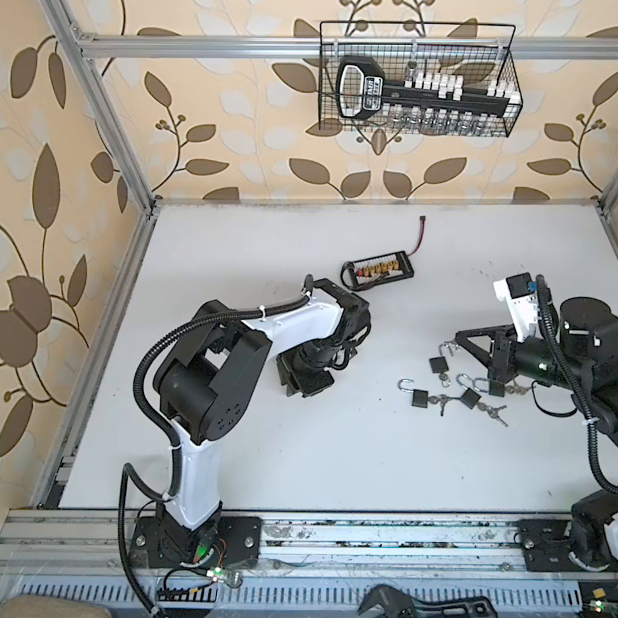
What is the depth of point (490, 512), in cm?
78.5
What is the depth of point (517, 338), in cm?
66.6
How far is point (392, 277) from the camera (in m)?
1.08
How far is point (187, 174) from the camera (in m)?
1.21
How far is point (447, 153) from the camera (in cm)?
116.3
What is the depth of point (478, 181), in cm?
122.1
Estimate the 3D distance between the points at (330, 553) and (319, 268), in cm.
55.3
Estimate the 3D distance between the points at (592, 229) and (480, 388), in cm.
54.8
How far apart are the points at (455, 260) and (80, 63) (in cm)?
88.1
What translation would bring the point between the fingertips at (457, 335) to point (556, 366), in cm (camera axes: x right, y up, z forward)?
10.6, -2.2, -11.0
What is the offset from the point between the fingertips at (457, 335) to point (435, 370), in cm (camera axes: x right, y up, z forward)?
0.1, -10.0, 19.0
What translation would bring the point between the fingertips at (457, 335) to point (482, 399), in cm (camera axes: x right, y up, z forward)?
8.3, -14.6, 15.6
